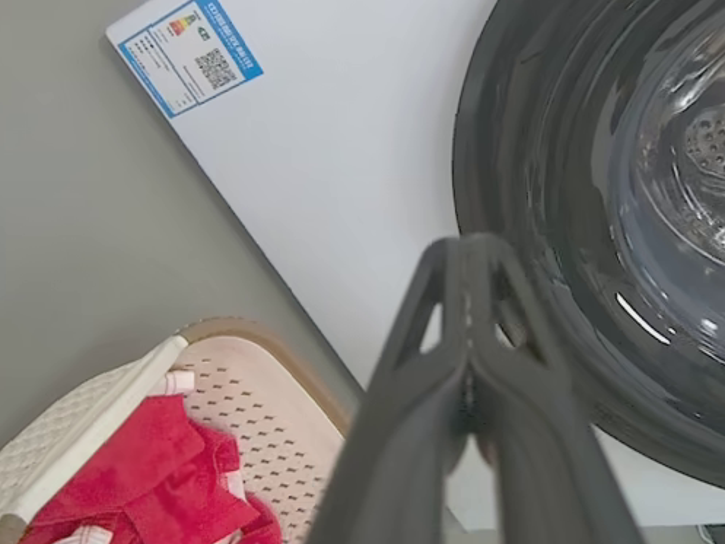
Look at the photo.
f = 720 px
(1) Of the point at (426,44) and the point at (177,22), which lies nearer to the camera?
Solution: The point at (426,44).
(2) Can you tell how far the point at (117,183) is from the camera? Roughly is fine.
Solution: 56 cm.
(3) What's the depth to the point at (98,238)? Roughly is fine.
Solution: 54 cm.
(4) The point at (35,107) is further than the point at (693,59) by how much? Roughly is fine.
Solution: 14 cm.
(5) What is the true 3D distance from the point at (35,107) to the point at (693,59)? Roughly is fine.
Solution: 44 cm.
(6) The point at (426,44) and the point at (98,238): distance? Roughly is fine.
Solution: 27 cm.
